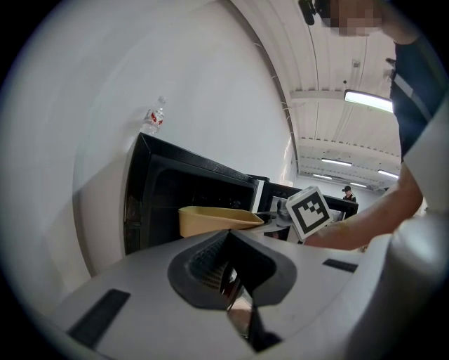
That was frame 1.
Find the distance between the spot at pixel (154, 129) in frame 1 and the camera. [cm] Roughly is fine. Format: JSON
{"value_cm": 31}
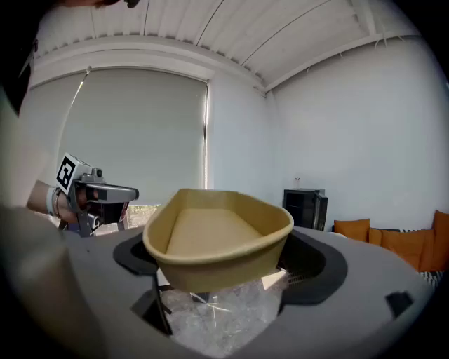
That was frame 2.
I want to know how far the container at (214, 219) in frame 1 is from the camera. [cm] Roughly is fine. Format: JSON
{"value_cm": 17}
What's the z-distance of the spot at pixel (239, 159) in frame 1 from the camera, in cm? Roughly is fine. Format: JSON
{"value_cm": 91}
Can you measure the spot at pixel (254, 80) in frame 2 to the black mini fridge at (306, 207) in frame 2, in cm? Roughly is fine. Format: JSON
{"value_cm": 196}
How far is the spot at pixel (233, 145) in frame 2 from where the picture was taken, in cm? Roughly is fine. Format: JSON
{"value_cm": 118}
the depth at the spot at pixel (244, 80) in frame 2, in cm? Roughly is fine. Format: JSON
{"value_cm": 135}
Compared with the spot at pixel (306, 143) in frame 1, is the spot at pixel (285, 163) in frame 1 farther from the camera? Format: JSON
{"value": false}
